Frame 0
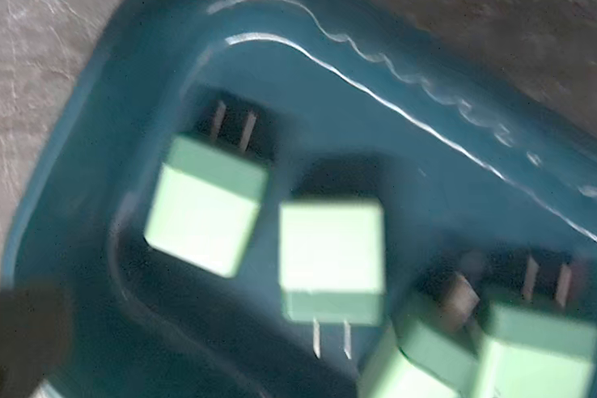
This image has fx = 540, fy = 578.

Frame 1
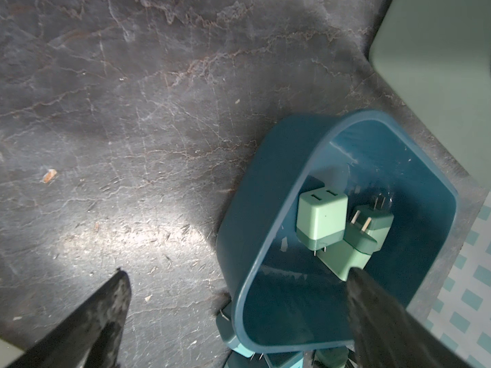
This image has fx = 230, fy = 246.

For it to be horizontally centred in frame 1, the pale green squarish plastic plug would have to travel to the left.
